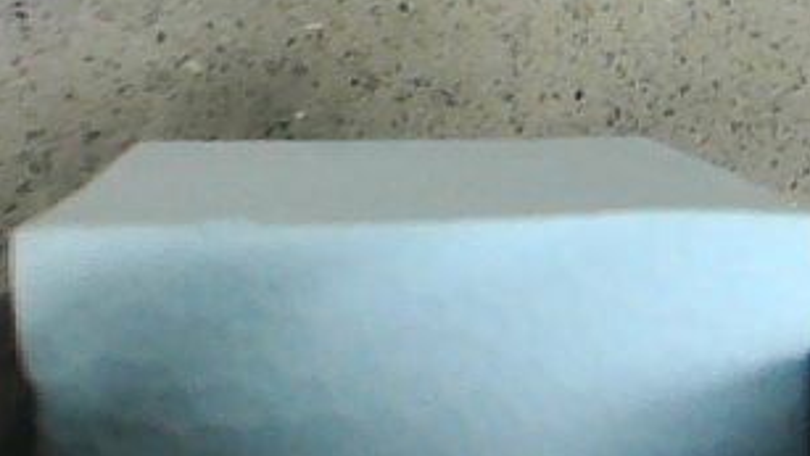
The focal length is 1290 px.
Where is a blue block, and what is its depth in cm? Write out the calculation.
Location: (426, 425)
Edge pixels: (40, 434), (803, 434)
Span in pixels = 803 - 40 = 763 px
True span ≈ 5.5 cm
Distance from the camera = focal length · true span / span in pixels = 1290 · 5.5 / 763 = 9.3 cm
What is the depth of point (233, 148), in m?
0.128
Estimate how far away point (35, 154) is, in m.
0.268
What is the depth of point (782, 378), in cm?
9.6
